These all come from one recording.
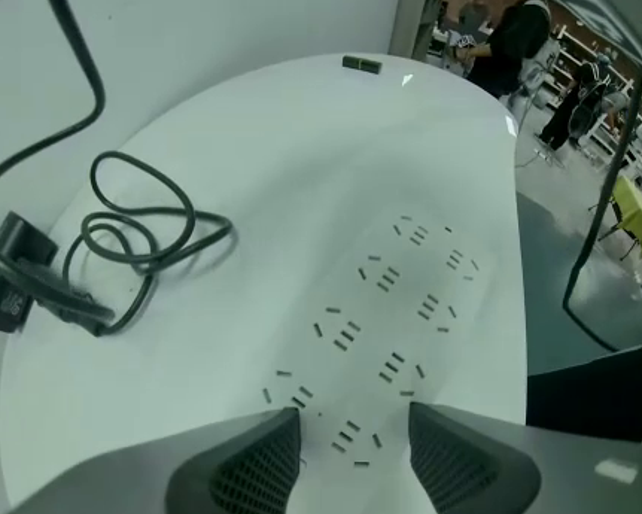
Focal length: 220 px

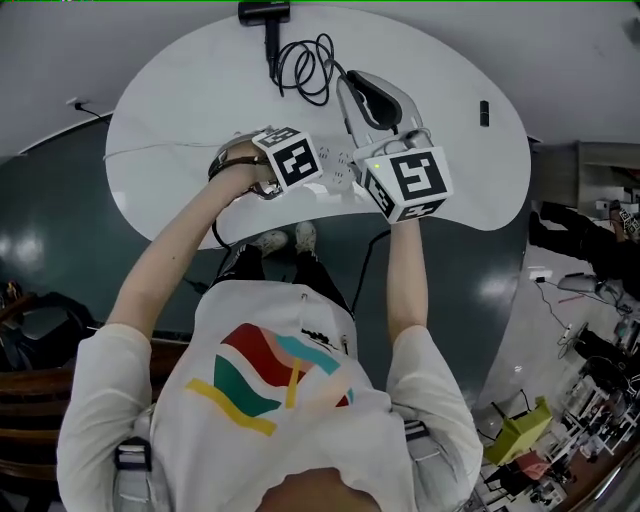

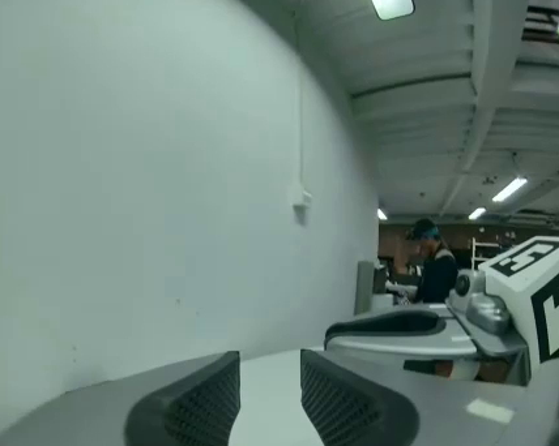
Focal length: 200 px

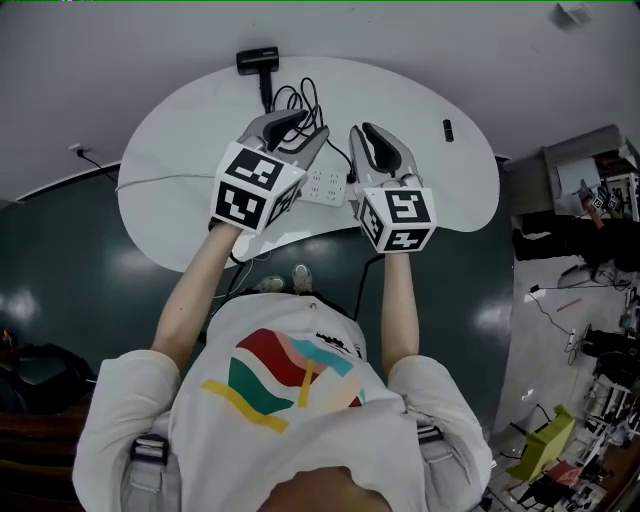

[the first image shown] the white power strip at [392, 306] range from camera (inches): 5.1
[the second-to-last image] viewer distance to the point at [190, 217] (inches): 18.4
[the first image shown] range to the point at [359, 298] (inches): 5.3
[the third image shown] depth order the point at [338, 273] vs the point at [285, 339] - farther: point at [338, 273]
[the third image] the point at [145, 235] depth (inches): 14.8
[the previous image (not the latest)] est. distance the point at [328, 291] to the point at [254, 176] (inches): 32.4
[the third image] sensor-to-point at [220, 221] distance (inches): 21.3
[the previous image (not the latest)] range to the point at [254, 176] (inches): 26.0
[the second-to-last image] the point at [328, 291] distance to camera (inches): 44.1
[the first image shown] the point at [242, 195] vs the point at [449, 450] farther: point at [242, 195]
